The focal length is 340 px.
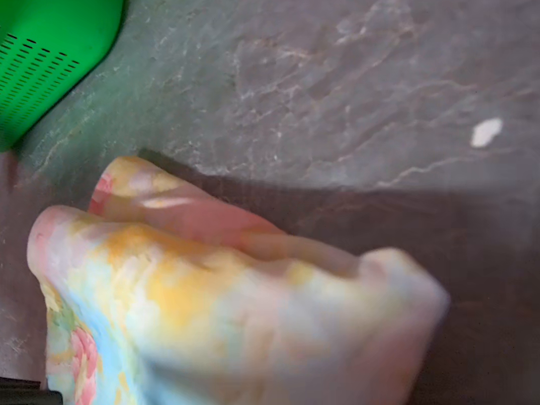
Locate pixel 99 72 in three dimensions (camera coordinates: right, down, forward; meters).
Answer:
(-0.150, -0.107, 0.284)

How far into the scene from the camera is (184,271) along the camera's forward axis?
0.093 metres

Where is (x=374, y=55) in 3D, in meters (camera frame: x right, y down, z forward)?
(0.033, -0.046, 0.131)

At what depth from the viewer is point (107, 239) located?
0.116 m

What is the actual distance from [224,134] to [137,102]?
98 millimetres

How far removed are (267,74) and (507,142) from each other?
9.2cm

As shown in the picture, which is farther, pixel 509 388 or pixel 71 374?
pixel 71 374

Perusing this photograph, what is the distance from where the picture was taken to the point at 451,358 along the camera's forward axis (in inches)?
3.62

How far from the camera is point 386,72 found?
12.6 cm

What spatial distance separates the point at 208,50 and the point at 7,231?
1.038 ft

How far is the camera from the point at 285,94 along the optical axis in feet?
0.490

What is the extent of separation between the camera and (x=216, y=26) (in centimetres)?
19.4

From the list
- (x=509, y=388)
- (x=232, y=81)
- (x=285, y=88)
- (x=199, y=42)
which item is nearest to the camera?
(x=509, y=388)

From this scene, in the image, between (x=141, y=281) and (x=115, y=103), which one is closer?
(x=141, y=281)

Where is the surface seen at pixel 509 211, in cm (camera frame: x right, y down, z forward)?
(5.6, 0.3, 9.6)

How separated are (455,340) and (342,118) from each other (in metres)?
0.073

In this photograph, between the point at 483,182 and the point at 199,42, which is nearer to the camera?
the point at 483,182

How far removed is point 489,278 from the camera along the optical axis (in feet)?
0.306

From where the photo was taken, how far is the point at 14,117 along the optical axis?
324 mm

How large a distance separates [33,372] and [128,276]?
194mm

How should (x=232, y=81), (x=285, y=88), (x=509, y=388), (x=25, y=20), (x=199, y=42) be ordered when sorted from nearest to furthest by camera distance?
(x=509, y=388) < (x=285, y=88) < (x=232, y=81) < (x=199, y=42) < (x=25, y=20)

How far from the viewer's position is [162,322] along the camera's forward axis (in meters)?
0.087

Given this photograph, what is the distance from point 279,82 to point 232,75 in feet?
0.107
